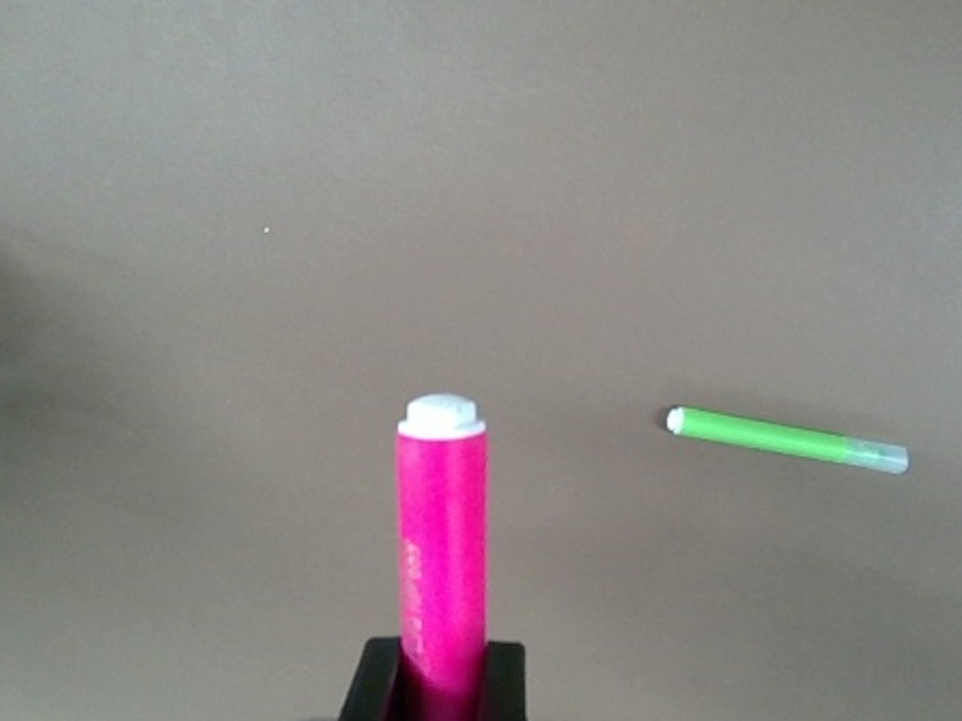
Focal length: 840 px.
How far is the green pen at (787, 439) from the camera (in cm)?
46.6
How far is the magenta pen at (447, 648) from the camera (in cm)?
14.7
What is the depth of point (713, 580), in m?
0.489
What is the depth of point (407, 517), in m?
0.144
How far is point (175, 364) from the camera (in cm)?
47.9
